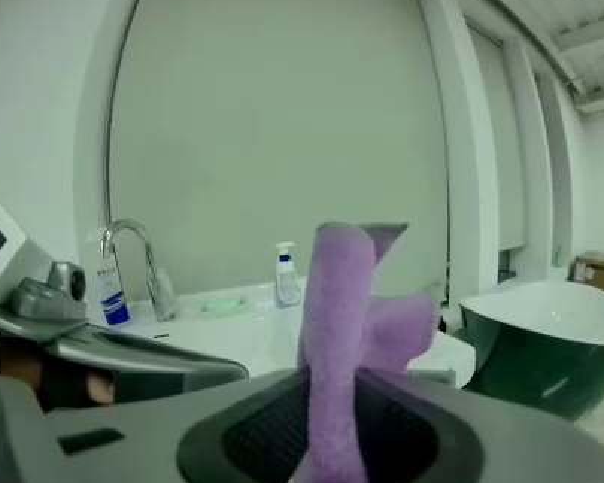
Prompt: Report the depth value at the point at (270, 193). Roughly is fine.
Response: Roughly 83 cm.

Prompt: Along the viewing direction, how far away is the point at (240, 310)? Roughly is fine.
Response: Roughly 54 cm.

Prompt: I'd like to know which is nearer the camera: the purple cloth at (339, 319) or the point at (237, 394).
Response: Should be the point at (237, 394).

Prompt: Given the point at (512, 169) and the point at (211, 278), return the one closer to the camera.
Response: The point at (211, 278).

